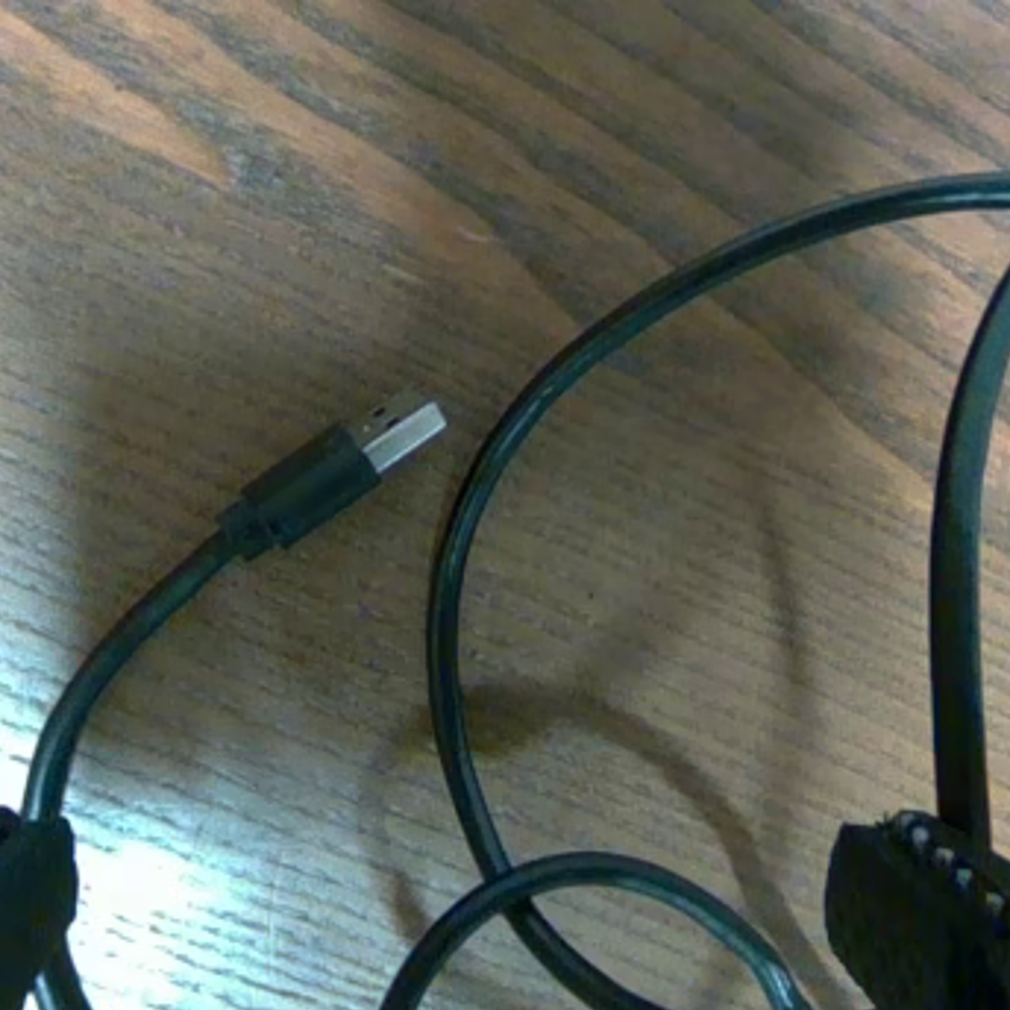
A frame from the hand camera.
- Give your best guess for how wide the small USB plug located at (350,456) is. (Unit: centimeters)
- Around 1.1 cm.
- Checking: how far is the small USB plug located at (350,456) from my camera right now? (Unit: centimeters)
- Around 14.4 cm.
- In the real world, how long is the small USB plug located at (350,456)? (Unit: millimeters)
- Around 37 mm.
